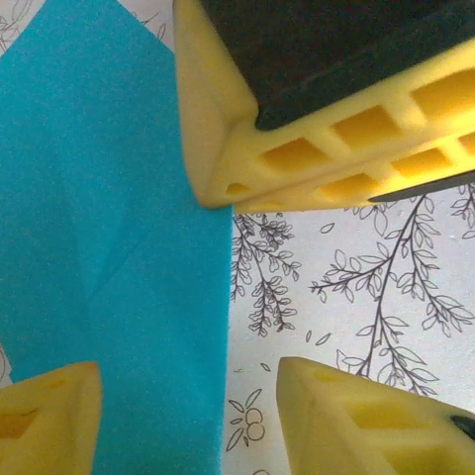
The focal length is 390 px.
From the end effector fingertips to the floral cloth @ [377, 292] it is 7.0 cm.
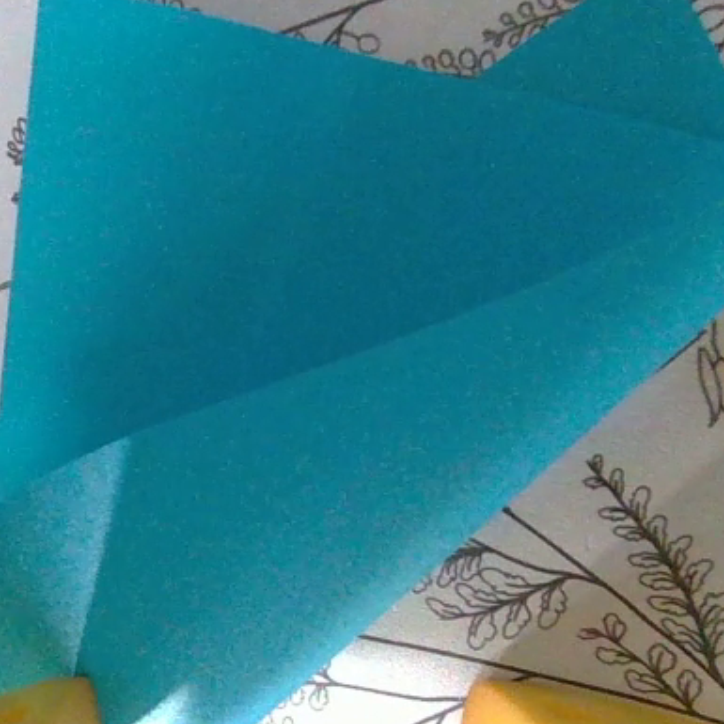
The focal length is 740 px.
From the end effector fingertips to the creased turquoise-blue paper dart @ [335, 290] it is 5.3 cm.
